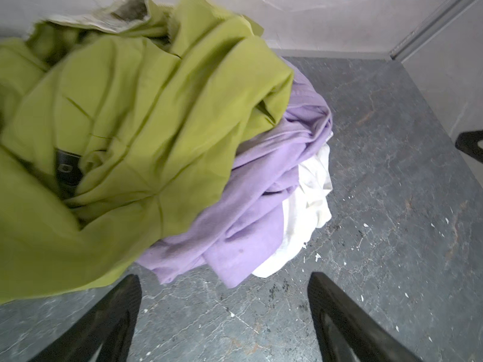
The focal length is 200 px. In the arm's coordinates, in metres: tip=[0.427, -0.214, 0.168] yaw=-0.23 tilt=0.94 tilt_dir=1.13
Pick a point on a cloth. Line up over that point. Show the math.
Cloth: at (249, 200)
Spot straight below the gripper: (187, 282)
Error right in the image ≈ 0.045 m
Error up in the image ≈ 0.066 m
Image right, in the arm's axes = (cos(yaw), sin(yaw)) = (cos(-0.23), sin(-0.23)) = (0.974, -0.228)
Image up, in the arm's axes = (-sin(yaw), cos(yaw)) = (0.228, 0.974)
Move = error right · image right + error up · image up = 0.045 · (0.974, -0.228) + 0.066 · (0.228, 0.974) = (0.059, 0.054) m
Target = tip + move = (0.427, -0.214) + (0.059, 0.054) = (0.486, -0.160) m
Length of the move = √(0.059² + 0.054²) = 0.080 m
Lined up to begin with (within 0.02 m)? 0.080 ≥ 0.02, so no
